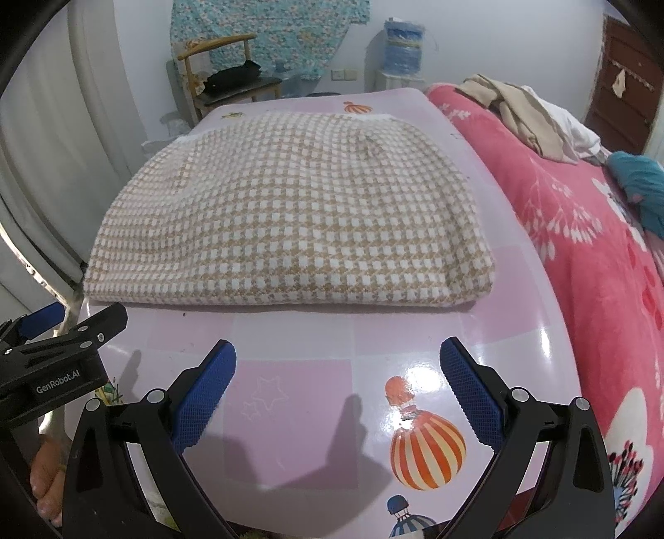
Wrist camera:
range to the table seen at column 332, row 344 ... 182 millimeters.
measured depth of point column 186, row 324 ... 190 millimeters.
3D distance between the table seen at column 332, row 344 and point column 206, row 209 ... 167 millimeters.
point column 399, row 440 z-depth ... 140 millimeters.
relative depth point column 364, row 132 wrt point column 269, row 411 ... 120 millimeters.
true distance point column 399, row 440 to point column 186, row 324 ... 190 millimeters.
